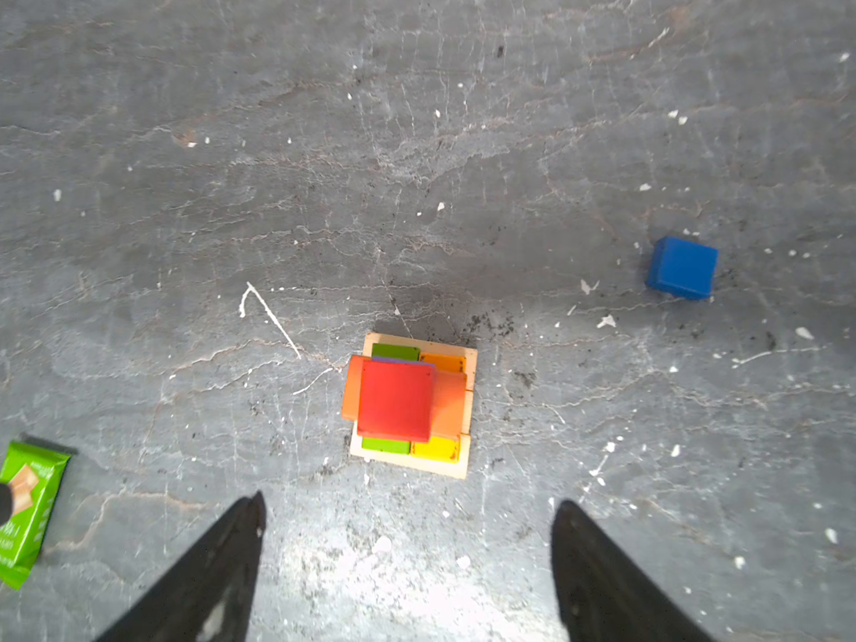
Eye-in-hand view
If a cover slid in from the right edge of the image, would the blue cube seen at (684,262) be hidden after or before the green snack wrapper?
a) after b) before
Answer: b
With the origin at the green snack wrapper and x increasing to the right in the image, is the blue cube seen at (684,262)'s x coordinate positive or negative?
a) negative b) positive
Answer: b
